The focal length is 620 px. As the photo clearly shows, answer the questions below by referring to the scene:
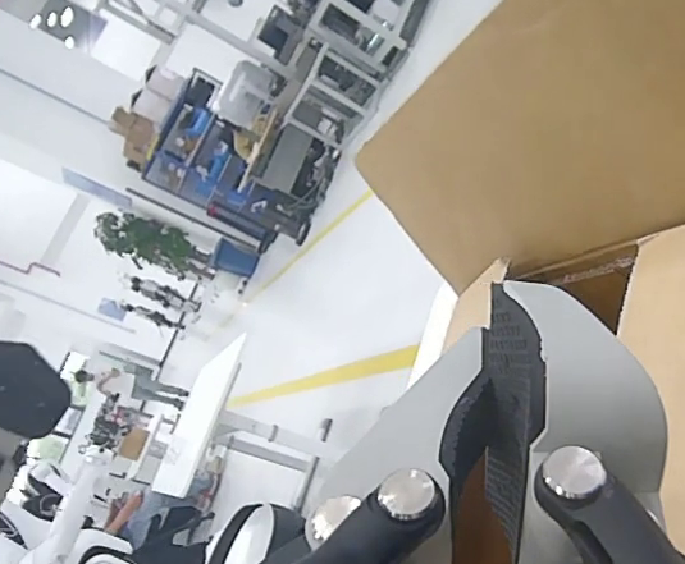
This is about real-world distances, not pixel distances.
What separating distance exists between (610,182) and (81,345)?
7.550m

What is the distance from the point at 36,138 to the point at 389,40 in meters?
3.512

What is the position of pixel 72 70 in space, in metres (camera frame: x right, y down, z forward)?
(-2.469, -1.947, 6.555)

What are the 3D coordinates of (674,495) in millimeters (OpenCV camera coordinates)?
(101, 67, 171)

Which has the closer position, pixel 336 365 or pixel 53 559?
pixel 53 559

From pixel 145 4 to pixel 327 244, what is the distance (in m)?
2.997

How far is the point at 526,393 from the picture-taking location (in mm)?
98

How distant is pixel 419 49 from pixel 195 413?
3.161 metres

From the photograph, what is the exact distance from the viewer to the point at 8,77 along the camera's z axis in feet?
21.009

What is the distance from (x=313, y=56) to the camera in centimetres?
526.3

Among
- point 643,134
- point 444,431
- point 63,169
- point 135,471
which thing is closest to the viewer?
point 444,431

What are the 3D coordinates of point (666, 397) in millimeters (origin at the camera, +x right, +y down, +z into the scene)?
(110, 40, 194)

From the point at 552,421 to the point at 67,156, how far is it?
6954 mm

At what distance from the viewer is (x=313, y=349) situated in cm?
371.3

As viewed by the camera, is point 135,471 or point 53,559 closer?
point 53,559

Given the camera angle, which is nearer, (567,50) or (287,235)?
(567,50)

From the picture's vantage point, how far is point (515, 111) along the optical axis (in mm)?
268

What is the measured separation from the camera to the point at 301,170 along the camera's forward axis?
5718 millimetres

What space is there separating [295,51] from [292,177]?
1015 mm

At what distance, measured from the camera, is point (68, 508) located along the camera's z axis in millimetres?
2127

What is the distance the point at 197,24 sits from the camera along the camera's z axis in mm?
5647

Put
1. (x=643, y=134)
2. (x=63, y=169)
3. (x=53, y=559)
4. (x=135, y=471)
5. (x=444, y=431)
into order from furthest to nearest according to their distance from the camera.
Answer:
(x=63, y=169) → (x=135, y=471) → (x=53, y=559) → (x=643, y=134) → (x=444, y=431)

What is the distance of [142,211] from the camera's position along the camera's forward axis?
6.708 m
